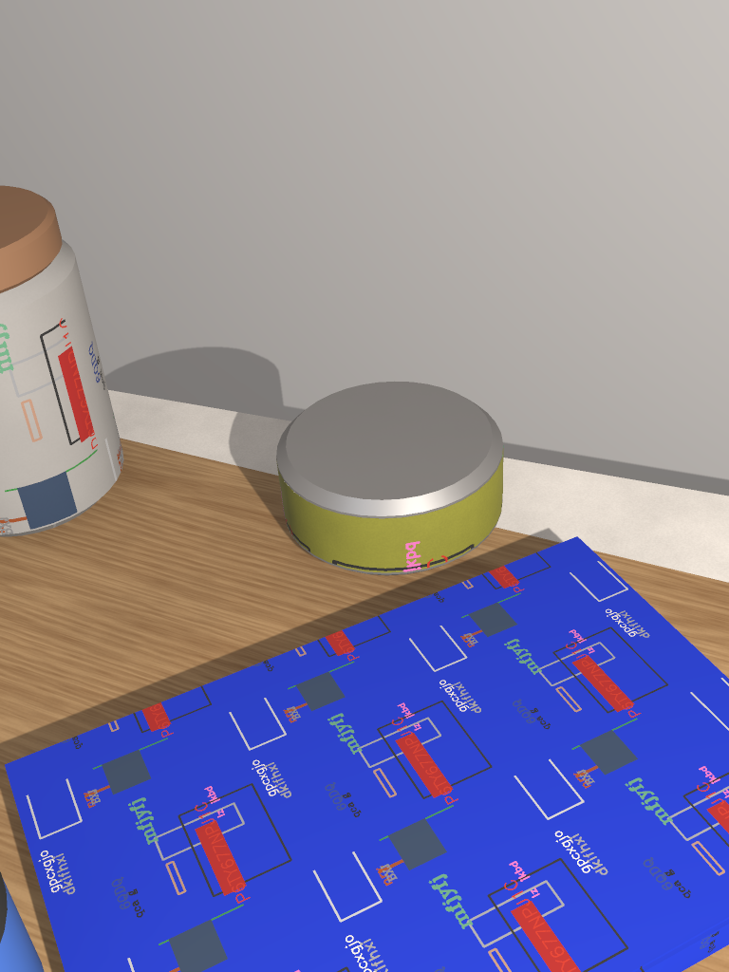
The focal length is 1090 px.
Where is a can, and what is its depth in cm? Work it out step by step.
Location: (391, 477)
Opposite edges: (279, 478), (502, 478)
Apparent size = 502 - 279 = 223 px
Real size ≈ 8.1 cm
Distance from the camera = focal length * real size / apparent size = 1090 * 8.1 / 223 = 39.6 cm
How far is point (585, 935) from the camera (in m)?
0.270
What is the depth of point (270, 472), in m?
0.454
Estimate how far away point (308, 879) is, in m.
0.288
